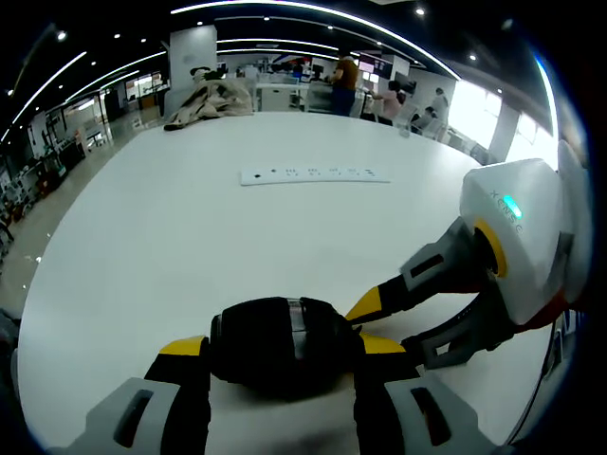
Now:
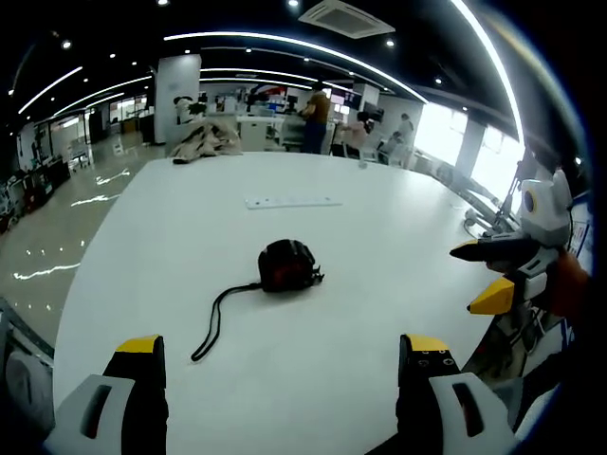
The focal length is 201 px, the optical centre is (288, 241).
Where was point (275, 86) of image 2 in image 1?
[299, 56]
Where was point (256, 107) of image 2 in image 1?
[279, 75]
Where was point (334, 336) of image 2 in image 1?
out of view
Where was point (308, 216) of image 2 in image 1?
[340, 199]
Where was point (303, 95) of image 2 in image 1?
[329, 65]
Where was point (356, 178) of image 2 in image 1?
[400, 148]
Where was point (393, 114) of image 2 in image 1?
[425, 87]
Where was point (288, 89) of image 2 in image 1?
[313, 59]
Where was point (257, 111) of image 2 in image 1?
[280, 79]
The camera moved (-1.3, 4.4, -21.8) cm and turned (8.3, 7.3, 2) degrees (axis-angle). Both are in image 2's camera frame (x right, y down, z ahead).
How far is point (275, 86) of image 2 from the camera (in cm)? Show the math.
Same point in image 1: (299, 56)
Lens distortion: too large to triangulate
Depth ~ 539.1 cm
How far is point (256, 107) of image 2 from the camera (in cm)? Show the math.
Same point in image 1: (279, 75)
Lens distortion: too large to triangulate
Depth ~ 453.4 cm
